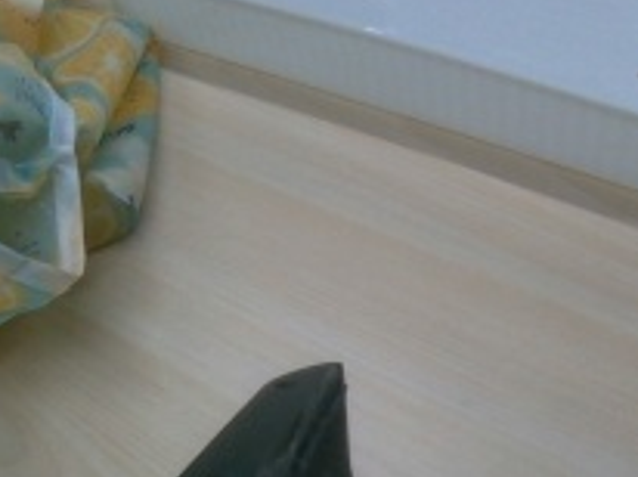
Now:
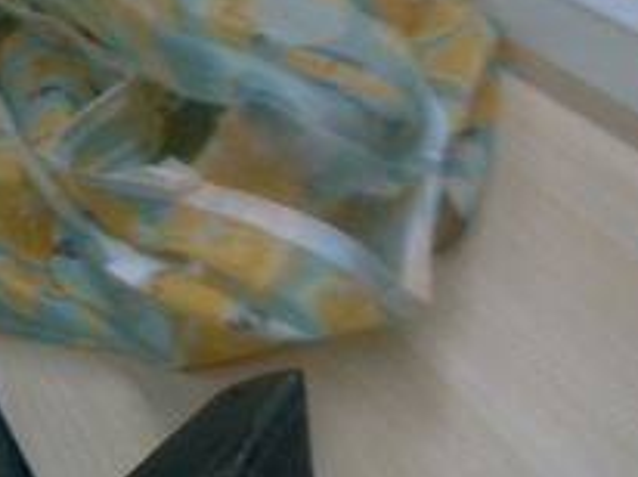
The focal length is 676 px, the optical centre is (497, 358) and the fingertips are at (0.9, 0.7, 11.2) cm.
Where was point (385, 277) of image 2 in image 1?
[15, 257]
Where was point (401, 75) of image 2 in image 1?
[14, 84]
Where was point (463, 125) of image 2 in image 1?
[102, 120]
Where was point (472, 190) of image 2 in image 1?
[134, 178]
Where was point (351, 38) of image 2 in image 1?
out of view
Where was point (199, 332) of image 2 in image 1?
out of view
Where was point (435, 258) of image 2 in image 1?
[87, 239]
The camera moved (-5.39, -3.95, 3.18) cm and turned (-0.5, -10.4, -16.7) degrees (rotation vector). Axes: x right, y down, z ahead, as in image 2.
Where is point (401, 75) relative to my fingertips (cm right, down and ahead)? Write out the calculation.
In image 1: (14, 84)
Lens distortion: small
With the camera's turn undone = (14, 84) rotated by (0.5, 10.4, 16.7) degrees = (264, 3)
Disparity in x = 264 - 401 = -137 px
Pixels from centre = 264 - 497 = -233 px
Depth = (focal length × move right - pixels from centre × move ahead) / disparity = (676 × (-5.39) - (-233) × 3.18) / (-137) = (-3643.64 - (-740.94)) / (-137) = -2902.7 / (-137) = 21.2 cm
Right of the camera = (x - centre x) × depth / focal length = (401 - 497) × 21.2 / 676 = -3.0 cm
Down from the camera = (y - centre y) × depth / focal length = (75 - 358) × 21.2 / 676 = -8.9 cm
From the fingertips = (right, down, depth) - fingertips = (-3.0, -8.9, 21.2) - (0.9, 0.7, 11.2) = (-3.9, -9.6, 10.0) cm
Would closing now pinch that exact spot? no
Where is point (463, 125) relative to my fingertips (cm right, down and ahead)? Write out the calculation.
In image 1: (102, 120)
Lens distortion: small
With the camera's turn undone = (102, 120) rotated by (0.5, 10.4, 16.7) degrees = (327, 52)
Disparity in x = 327 - 463 = -136 px
Pixels from centre = 327 - 497 = -170 px
Depth = (focal length × move right - pixels from centre × move ahead) / disparity = (676 × (-5.39) - (-170) × 3.18) / (-136) = (-3643.64 - (-540.6)) / (-136) = -3103.04 / (-136) = 22.8 cm
Right of the camera = (x - centre x) × depth / focal length = (463 - 497) × 22.8 / 676 = -1.1 cm
Down from the camera = (y - centre y) × depth / focal length = (125 - 358) × 22.8 / 676 = -7.9 cm
From the fingertips = (right, down, depth) - fingertips = (-1.1, -7.9, 22.8) - (0.9, 0.7, 11.2) = (-2.0, -8.6, 11.6) cm
Would closing now pinch that exact spot? no
